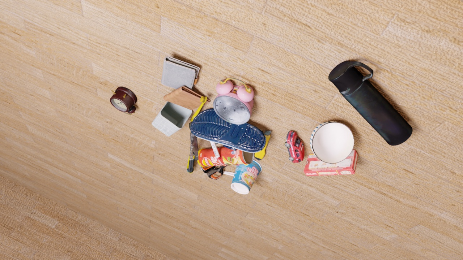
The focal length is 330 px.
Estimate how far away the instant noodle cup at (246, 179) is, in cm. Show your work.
Edges: (254, 160), (235, 191)
Physical size across the view ≈ 13.6 cm
Size in the image = sqrt((254 - 235)^2 + (191 - 160)^2) = 36 px
Depth = focal length * physical size / size in the image = 330 * 13.6 / 36 = 124.7 cm
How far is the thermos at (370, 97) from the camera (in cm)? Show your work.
Edges: (340, 63), (407, 139)
Physical size across the view ≈ 23.9 cm
Size in the image = sqrt((407 - 340)^2 + (139 - 63)^2) = 101 px
Depth = focal length * physical size / size in the image = 330 * 23.9 / 101 = 78.1 cm
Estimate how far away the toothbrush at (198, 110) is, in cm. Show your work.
Edges: (204, 96), (192, 121)
Physical size across the view ≈ 9.1 cm
Size in the image = sqrt((204 - 192)^2 + (121 - 96)^2) = 28 px
Depth = focal length * physical size / size in the image = 330 * 9.1 / 28 = 107.2 cm
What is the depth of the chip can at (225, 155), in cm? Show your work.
Edges: (198, 158), (253, 153)
Physical size across the view ≈ 20.1 cm
Size in the image = sqrt((253 - 198)^2 + (158 - 153)^2) = 55 px
Depth = focal length * physical size / size in the image = 330 * 20.1 / 55 = 120.6 cm
